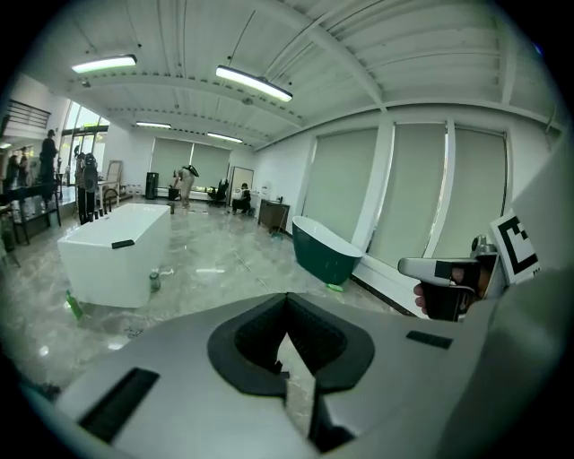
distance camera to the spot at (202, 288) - 4.1 ft
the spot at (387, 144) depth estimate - 5.5 ft
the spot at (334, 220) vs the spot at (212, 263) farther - the spot at (334, 220)
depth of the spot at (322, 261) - 6.1 ft
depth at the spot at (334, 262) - 5.8 ft
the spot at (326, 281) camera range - 6.2 ft
